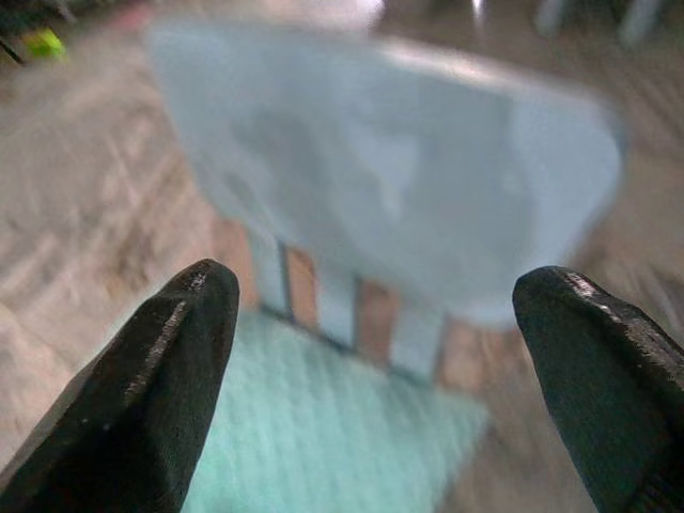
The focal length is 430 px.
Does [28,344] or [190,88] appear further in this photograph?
[28,344]

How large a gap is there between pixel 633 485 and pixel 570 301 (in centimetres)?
3.0

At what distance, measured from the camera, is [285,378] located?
439 mm

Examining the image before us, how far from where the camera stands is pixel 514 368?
80.8 cm

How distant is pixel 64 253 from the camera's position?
3.621ft

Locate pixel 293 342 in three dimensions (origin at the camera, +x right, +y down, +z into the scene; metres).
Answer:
(-0.054, 0.095, 0.473)

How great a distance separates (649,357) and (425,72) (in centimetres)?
21.5

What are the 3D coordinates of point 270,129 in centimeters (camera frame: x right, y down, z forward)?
(-5.5, -9.7, 33.4)

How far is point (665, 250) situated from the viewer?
35.34 inches

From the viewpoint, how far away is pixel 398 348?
1.430 feet

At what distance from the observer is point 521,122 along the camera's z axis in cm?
23.1

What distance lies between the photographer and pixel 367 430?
0.401 meters

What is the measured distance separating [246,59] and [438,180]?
0.527ft

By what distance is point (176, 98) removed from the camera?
37.3cm

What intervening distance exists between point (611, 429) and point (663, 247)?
1040 millimetres

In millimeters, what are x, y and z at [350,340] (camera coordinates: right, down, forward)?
(8, 92, 471)

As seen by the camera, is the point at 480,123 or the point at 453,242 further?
the point at 453,242

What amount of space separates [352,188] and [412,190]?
5.0 cm

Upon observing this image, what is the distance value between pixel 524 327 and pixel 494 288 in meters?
0.224

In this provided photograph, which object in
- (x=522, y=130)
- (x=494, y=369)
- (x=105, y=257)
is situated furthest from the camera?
(x=105, y=257)

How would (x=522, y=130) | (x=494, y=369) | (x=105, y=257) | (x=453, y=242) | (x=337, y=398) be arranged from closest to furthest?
1. (x=522, y=130)
2. (x=453, y=242)
3. (x=337, y=398)
4. (x=494, y=369)
5. (x=105, y=257)

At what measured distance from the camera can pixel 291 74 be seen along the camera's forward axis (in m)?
0.292

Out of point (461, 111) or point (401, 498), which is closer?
point (461, 111)
